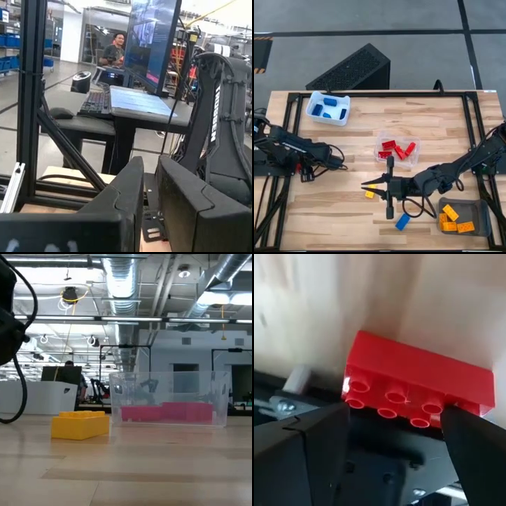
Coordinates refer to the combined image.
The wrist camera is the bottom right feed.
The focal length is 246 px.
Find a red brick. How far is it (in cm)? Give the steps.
Position in the image: (420, 387)
Edges: (346, 365), (489, 410)
Size in pixels = √((489 - 346)² + (410 - 365)²) = 150 px
Real size ≈ 6.0 cm
Depth = focal length × real size / size in pixels = 246 × 6.0 / 150 = 9.8 cm
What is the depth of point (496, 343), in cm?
9.2
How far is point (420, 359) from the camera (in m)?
0.101
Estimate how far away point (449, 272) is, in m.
0.075
